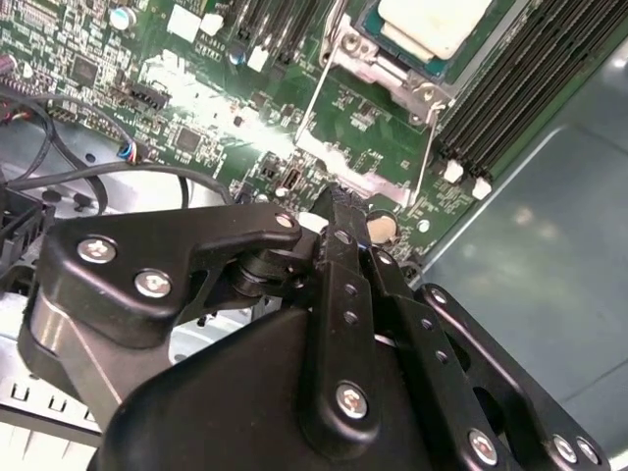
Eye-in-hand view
Which is nearer in depth, the cover seen at (378, 69) or pixel (321, 163)? Use a full sentence.
Between the cover seen at (378, 69) and pixel (321, 163), the lens is nearest to the cover seen at (378, 69).
Which is nearer in depth, pixel (427, 331) or the cpu seen at (432, 22)? Use a full sentence.
Between pixel (427, 331) and the cpu seen at (432, 22), the lens is nearest to pixel (427, 331).
Which is nearer in depth, pixel (97, 401) or pixel (513, 33)? Use a full sentence.
Between pixel (97, 401) and pixel (513, 33), the lens is nearest to pixel (97, 401).
Which is nearer in depth, pixel (224, 62) or pixel (447, 257)? Use a full sentence.
Between pixel (224, 62) and pixel (447, 257), the lens is nearest to pixel (224, 62).
Checking: how far is the cover seen at (378, 69) from the cpu seen at (432, 22)? Reply in plain English.
Straight-line distance, the cover seen at (378, 69) to the cpu seen at (432, 22): 0.030 m.
Tell me the distance between the camera and pixel (268, 95). Tell me briefly.
From the lens, pixel (268, 95) is about 0.200 m away.
Estimate how far pixel (447, 257) lies from pixel (321, 163) in the physical scene. Tell me briefly.
Between pixel (321, 163) and pixel (447, 257), the distance is 0.097 m.
